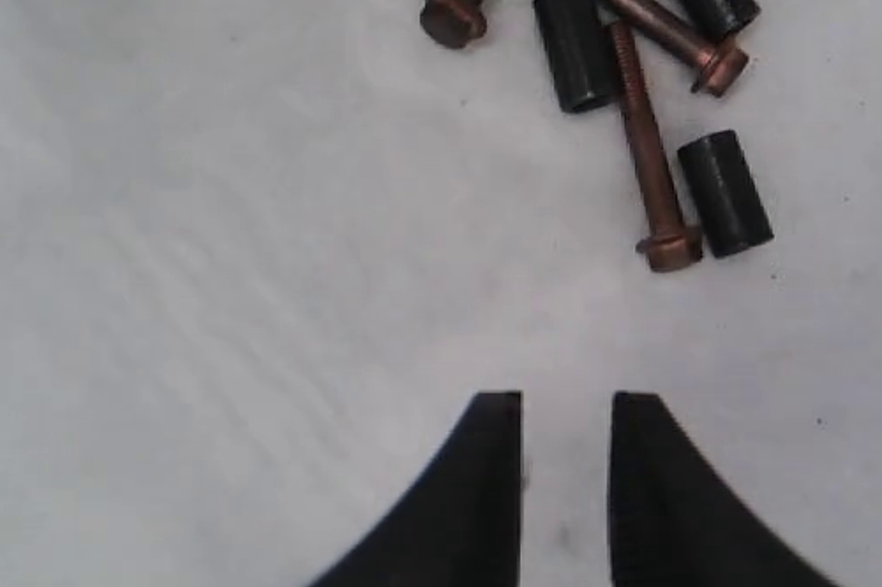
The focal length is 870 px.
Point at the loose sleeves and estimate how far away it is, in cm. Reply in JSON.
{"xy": [722, 193], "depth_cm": 24.6}
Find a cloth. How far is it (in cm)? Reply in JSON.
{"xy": [209, 282], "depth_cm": 23.8}
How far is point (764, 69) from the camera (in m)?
0.278
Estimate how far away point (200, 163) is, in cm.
24.6
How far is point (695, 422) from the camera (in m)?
0.243
